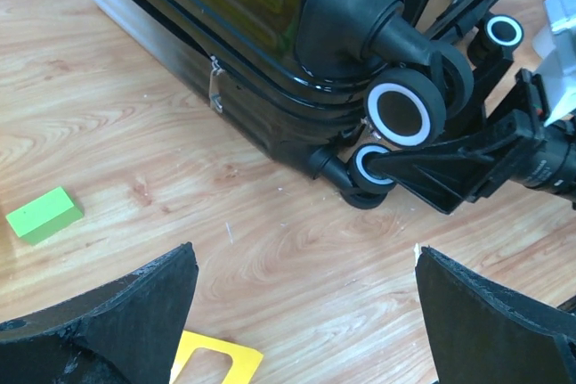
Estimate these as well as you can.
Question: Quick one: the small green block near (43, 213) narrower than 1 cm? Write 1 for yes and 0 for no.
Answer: 0

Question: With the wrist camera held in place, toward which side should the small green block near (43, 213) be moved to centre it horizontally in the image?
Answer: Right.

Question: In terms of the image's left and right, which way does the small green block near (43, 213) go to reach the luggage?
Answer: Right.

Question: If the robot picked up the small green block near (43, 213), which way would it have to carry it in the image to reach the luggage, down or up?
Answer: Up.

